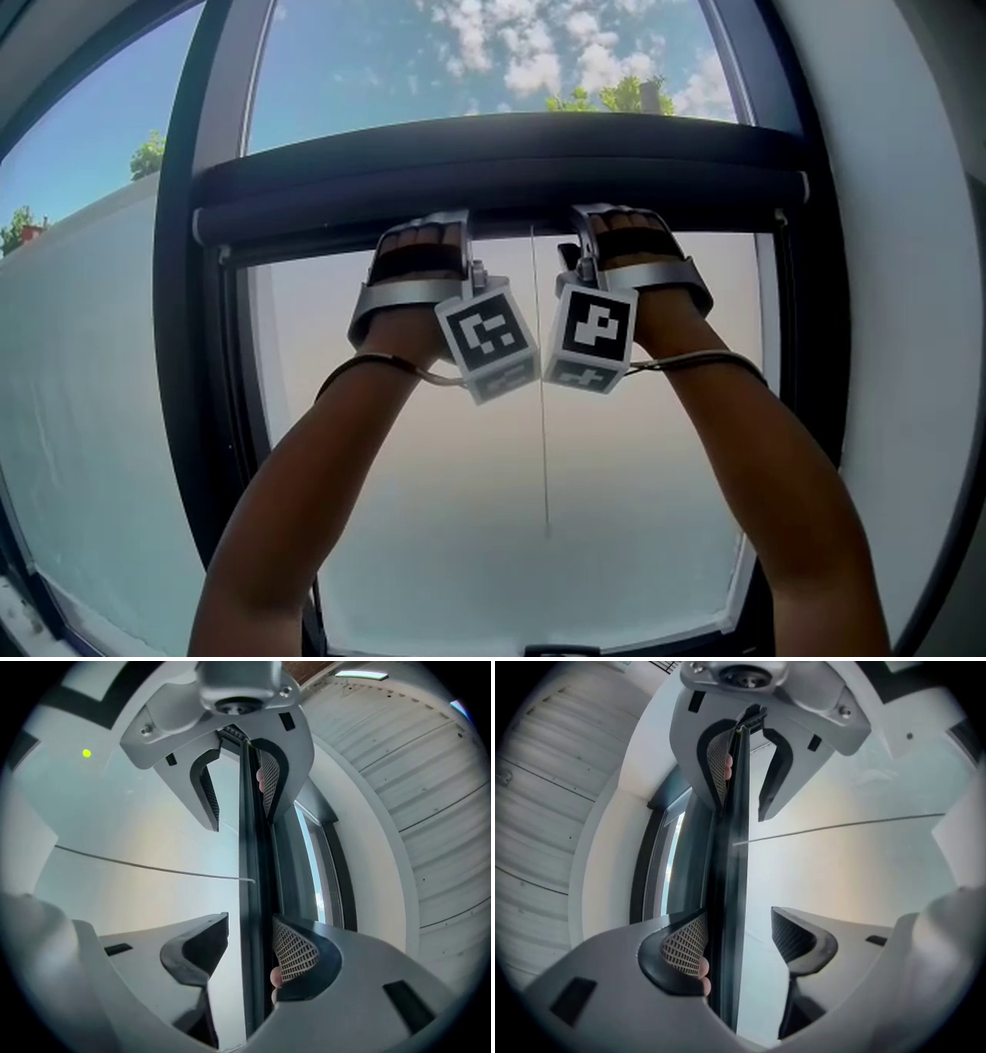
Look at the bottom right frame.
the spot at pixel column 711, row 832 observed depth: 4.8 inches
the bar at column 724, row 891 camera distance: 4.3 inches
true distance the bar at column 724, row 891 to the spot at pixel column 656, row 830: 30.9 inches
range to the spot at pixel column 737, row 821: 5.0 inches
spatial distance the spot at pixel column 737, row 821 to the spot at pixel column 646, row 889: 28.5 inches
